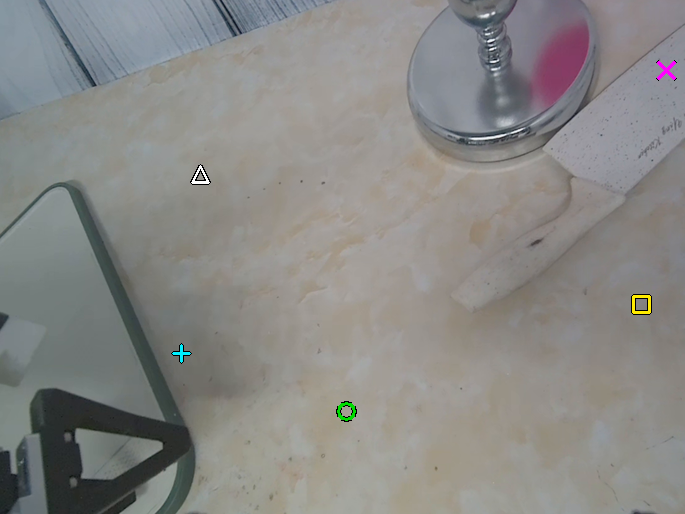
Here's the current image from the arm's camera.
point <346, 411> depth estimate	28.0 centimetres
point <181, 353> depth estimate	36.4 centimetres
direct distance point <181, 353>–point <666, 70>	41.2 centimetres
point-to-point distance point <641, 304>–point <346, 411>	19.6 centimetres
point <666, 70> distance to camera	25.4 centimetres
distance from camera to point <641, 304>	21.6 centimetres
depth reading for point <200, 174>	43.5 centimetres
